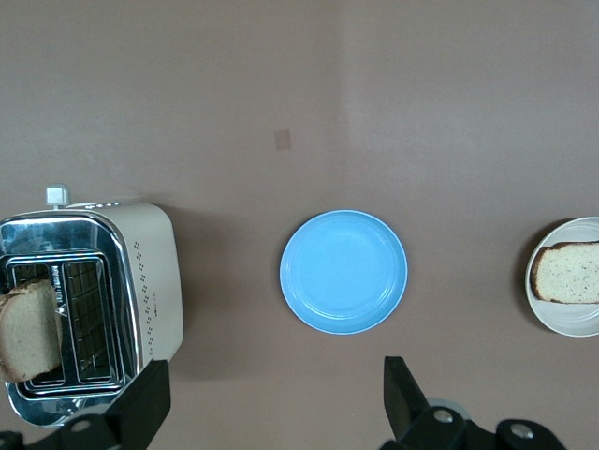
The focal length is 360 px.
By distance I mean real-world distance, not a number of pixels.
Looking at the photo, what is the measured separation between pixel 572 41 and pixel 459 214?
307 mm

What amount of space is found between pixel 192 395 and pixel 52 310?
0.289 metres

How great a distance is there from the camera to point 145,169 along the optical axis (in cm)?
55.4

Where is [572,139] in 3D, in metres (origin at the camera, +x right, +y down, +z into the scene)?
(0.426, -0.142, 0.568)

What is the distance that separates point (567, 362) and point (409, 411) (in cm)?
68.0

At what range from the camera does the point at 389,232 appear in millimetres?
557

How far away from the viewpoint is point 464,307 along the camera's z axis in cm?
60.0

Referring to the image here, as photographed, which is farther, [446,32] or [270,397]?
[270,397]

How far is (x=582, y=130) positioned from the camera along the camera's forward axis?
0.566 meters

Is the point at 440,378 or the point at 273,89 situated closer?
the point at 273,89

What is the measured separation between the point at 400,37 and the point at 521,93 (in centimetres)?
20.9

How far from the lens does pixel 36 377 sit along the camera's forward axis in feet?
1.331

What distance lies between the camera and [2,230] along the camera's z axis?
1.249 ft

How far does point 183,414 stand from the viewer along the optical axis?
610 mm

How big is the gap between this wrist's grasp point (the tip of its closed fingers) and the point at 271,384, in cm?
48.8

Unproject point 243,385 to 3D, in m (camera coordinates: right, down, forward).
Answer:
(-0.099, 0.263, 0.607)

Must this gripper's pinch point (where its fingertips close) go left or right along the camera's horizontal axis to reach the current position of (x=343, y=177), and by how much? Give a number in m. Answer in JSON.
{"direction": "right", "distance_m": 0.075}

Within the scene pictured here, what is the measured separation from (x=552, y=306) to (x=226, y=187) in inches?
22.19

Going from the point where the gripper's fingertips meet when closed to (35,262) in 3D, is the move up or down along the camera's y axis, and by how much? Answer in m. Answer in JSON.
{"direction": "up", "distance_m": 0.027}

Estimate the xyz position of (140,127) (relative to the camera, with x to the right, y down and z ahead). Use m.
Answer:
(-0.244, -0.154, 0.545)

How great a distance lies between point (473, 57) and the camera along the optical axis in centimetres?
54.7

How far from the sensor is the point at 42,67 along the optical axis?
1.737 feet

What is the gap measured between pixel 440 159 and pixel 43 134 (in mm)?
608

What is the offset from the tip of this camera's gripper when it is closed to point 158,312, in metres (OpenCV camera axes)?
(-0.175, 0.045, 0.302)

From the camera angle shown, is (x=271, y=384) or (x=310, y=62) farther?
(x=271, y=384)
